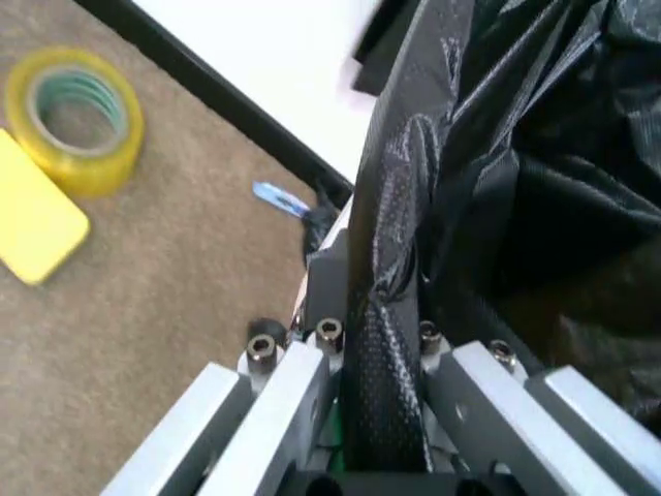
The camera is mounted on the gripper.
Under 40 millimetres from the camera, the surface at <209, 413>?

no

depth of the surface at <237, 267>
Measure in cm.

roughly 47.4 centimetres

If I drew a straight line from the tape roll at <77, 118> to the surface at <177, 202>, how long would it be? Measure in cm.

roughly 13.1 centimetres

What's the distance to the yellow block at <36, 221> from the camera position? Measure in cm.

roughly 32.9 centimetres

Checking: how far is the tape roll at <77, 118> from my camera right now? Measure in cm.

roughly 39.8 centimetres

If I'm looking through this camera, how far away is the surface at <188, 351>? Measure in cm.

roughly 40.5 centimetres

